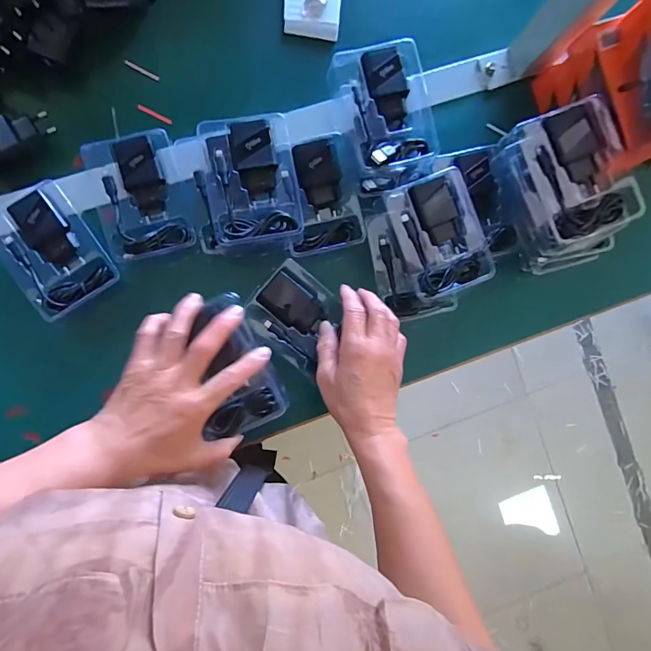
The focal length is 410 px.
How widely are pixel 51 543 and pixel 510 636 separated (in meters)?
1.59

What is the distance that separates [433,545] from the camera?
34.1cm

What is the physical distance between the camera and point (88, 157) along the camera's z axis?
1.379ft

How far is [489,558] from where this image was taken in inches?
52.07

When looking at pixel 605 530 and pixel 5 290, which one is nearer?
pixel 5 290

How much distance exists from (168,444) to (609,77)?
540 mm

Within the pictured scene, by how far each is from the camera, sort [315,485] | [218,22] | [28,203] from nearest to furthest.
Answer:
[28,203] → [218,22] → [315,485]

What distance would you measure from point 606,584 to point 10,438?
1.69m

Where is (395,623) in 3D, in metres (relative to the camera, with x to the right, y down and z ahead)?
(0.031, 0.133, 0.177)

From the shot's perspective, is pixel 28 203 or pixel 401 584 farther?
pixel 28 203

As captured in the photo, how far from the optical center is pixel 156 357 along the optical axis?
337mm

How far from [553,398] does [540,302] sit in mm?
419

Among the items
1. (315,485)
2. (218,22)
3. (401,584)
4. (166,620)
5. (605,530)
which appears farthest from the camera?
(605,530)

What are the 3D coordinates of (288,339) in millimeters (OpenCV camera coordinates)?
(-41, 16, 442)

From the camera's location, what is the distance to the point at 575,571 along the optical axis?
132.7 cm

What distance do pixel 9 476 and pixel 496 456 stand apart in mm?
1342

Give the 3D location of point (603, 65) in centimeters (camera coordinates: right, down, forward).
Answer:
(27.1, -25.3, 44.2)

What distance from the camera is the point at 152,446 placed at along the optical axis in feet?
1.03

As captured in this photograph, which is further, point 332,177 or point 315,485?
point 315,485

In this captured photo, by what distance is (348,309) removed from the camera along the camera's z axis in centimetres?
39.9

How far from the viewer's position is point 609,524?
1.34m

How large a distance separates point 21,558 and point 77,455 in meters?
0.15

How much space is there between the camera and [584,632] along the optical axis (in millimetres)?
1301
